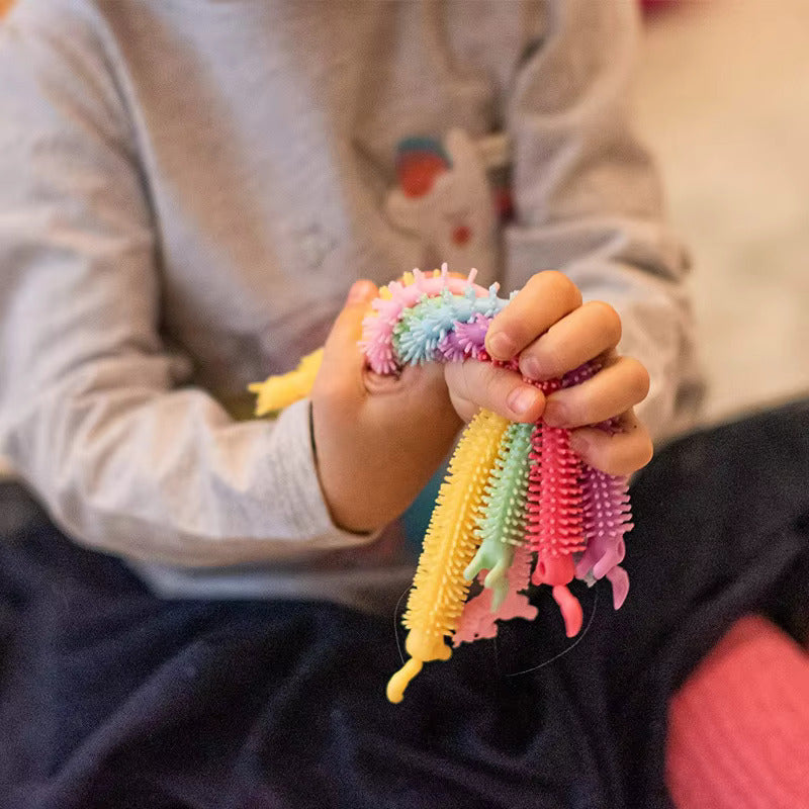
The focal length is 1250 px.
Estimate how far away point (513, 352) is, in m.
0.441
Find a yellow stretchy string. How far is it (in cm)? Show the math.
Location: (448, 550)
Edge pixels: (399, 700), (488, 411)
Size in the image = sqrt((488 - 399)^2 + (700 - 411)^2) = 302 px
True size: about 11.0 cm
Distance = focal length * true size / size in the image = 1250 * 11.0 / 302 = 45.5 cm
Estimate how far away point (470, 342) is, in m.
0.454
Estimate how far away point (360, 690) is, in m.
0.559
